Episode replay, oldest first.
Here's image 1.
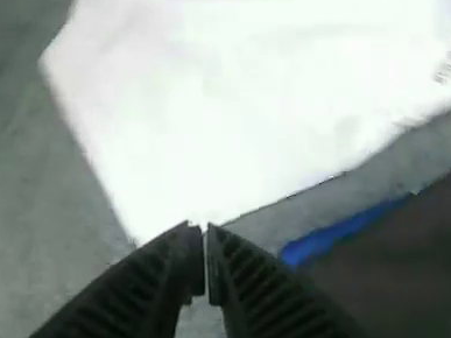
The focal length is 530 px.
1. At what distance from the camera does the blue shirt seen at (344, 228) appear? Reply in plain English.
The distance between the lens and the blue shirt seen at (344, 228) is 26.1 centimetres.
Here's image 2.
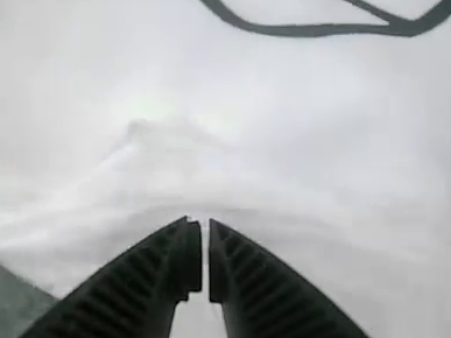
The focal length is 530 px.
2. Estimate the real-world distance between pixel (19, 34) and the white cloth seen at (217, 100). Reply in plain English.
Straight-line distance, pixel (19, 34) to the white cloth seen at (217, 100): 5.6 centimetres.
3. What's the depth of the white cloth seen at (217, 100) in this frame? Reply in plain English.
From where the picture was taken, the white cloth seen at (217, 100) is about 14.9 centimetres away.
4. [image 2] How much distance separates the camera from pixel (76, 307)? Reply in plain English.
The depth of pixel (76, 307) is 10.1 centimetres.
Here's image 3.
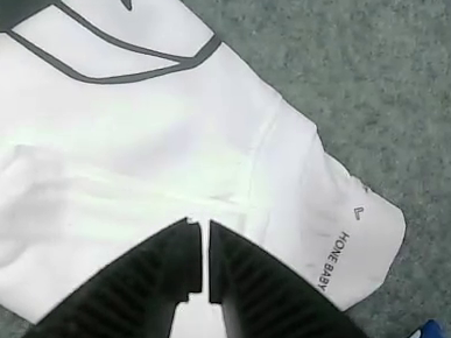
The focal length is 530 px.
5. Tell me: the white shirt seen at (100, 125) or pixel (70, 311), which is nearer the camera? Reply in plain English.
Of the white shirt seen at (100, 125) and pixel (70, 311), the lower depth value goes to pixel (70, 311).
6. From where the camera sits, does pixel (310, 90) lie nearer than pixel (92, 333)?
Nope
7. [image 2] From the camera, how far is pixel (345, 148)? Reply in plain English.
Relative to the camera, pixel (345, 148) sits at a depth of 15.5 centimetres.
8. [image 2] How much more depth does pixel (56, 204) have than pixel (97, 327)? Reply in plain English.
The depth of pixel (56, 204) exceeds that of pixel (97, 327) by 5.3 centimetres.
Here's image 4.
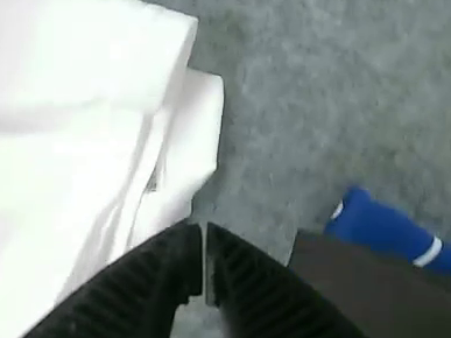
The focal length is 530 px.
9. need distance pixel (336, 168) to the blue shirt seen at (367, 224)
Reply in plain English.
Measured in 3D, the distance from pixel (336, 168) to the blue shirt seen at (367, 224) is 2.7 centimetres.
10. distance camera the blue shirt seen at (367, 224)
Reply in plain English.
In camera coordinates, the blue shirt seen at (367, 224) has a depth of 20.6 centimetres.
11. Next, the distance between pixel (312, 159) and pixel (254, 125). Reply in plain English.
distance from pixel (312, 159) to pixel (254, 125) is roughly 2.8 centimetres
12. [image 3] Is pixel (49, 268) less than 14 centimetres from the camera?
Nope
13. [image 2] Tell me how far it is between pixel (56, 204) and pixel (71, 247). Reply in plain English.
Going straight from pixel (56, 204) to pixel (71, 247) covers 1.3 centimetres.
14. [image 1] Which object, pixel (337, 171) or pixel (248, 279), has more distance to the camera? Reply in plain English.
Seen from the camera, of pixel (337, 171) and pixel (248, 279) the further one is pixel (337, 171).
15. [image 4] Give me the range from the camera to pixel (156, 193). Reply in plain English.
From where the picture was taken, pixel (156, 193) is about 19.4 centimetres away.
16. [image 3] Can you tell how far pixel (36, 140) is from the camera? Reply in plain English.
From where the picture was taken, pixel (36, 140) is about 20.7 centimetres away.
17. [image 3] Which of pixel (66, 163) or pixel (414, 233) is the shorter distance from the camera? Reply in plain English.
Between pixel (66, 163) and pixel (414, 233), the one more in the foreground is pixel (66, 163).
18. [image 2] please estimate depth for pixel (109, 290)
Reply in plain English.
The depth of pixel (109, 290) is 10.6 centimetres.
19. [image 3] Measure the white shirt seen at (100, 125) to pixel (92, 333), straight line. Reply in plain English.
The real-world distance between the white shirt seen at (100, 125) and pixel (92, 333) is approximately 12.8 centimetres.
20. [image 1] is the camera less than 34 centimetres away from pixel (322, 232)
Yep
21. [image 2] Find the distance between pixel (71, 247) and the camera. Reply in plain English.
The distance from the camera to pixel (71, 247) is 14.8 centimetres.
